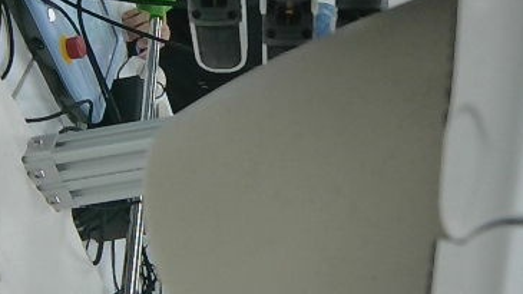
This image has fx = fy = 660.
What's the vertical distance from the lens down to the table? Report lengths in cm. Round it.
27
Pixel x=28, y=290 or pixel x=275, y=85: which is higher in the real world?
pixel x=275, y=85
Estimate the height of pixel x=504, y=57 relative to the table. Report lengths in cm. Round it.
29
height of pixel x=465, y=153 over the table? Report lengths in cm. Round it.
29
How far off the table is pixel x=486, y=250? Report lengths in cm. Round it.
29
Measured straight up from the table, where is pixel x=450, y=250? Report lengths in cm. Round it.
29
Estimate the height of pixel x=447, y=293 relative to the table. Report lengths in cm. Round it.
28
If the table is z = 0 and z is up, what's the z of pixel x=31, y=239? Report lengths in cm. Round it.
0
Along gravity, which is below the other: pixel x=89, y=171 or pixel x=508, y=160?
pixel x=89, y=171
